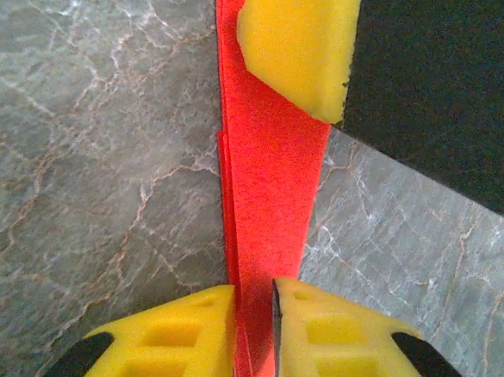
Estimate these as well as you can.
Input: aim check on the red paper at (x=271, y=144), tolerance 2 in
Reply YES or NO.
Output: YES.
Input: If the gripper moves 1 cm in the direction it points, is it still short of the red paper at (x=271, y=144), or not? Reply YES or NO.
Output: YES.
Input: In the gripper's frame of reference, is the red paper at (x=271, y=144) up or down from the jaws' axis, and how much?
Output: Up 1.4 in.
